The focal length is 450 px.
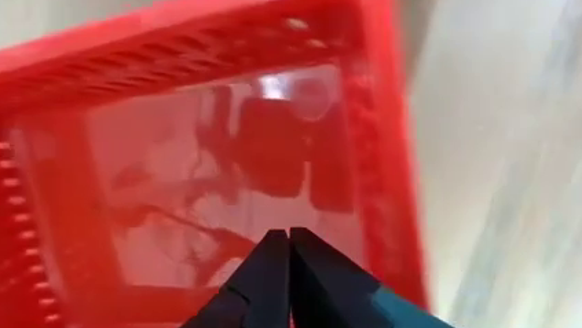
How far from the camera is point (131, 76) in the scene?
0.493ft

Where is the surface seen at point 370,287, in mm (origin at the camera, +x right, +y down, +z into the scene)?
(13, 20, 75)

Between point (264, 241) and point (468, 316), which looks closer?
point (264, 241)

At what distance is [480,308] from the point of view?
0.20 m

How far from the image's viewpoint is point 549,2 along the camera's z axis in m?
0.17

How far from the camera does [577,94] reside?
177 millimetres

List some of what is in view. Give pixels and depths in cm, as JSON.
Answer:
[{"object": "red basket", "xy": [146, 181], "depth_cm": 19.5}]

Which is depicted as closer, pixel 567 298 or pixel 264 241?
pixel 264 241

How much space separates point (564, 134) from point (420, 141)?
0.170 ft

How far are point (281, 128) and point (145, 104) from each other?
60 millimetres

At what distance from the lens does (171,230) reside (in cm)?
19.8

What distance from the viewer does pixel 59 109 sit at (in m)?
0.19

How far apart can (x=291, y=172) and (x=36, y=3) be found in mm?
160

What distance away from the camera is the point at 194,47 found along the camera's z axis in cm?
12.4

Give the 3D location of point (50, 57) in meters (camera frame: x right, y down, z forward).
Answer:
(-0.061, -0.027, 0.107)

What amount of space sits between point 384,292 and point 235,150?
0.12m

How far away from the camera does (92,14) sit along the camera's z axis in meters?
0.21

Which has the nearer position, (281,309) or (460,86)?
(281,309)
